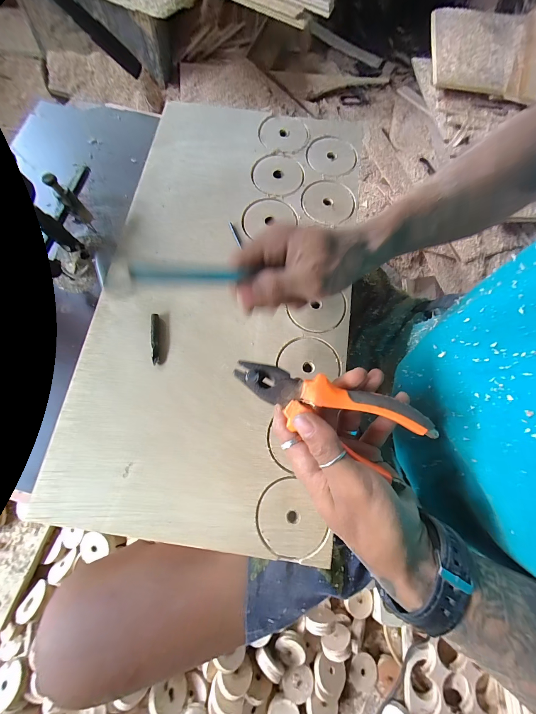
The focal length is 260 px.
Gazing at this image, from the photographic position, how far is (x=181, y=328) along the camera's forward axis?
0.270 metres

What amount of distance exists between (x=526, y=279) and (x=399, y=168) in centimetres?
85.0

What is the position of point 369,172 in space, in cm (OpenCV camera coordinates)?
(33.6, -61.4, 85.9)

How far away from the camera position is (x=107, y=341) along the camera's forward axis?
26.9cm

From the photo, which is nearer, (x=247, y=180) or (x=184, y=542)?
(x=184, y=542)

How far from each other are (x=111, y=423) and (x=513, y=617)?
332 mm

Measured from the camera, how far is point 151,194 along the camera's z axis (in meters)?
0.322

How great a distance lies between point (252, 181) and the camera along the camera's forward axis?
12.70 inches

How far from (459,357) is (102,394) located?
1.089ft

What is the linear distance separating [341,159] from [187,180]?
0.201 meters

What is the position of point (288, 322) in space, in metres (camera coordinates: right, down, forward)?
(0.022, -0.036, 0.275)

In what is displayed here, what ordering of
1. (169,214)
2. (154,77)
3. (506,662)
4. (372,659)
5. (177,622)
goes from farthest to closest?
1. (154,77)
2. (372,659)
3. (169,214)
4. (177,622)
5. (506,662)

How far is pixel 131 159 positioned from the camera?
35.6cm

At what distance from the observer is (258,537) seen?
0.225 meters

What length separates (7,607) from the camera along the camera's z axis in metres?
0.504

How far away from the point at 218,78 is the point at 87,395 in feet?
3.984

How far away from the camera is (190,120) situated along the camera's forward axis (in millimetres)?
366

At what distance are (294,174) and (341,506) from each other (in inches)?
14.36

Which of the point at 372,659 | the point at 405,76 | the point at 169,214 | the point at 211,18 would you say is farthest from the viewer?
the point at 405,76

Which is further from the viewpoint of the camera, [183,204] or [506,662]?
[183,204]

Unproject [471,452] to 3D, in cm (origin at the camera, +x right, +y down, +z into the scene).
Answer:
(16.8, 7.9, 21.3)

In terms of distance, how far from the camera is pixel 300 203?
314 millimetres

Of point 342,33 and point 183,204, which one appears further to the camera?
point 342,33
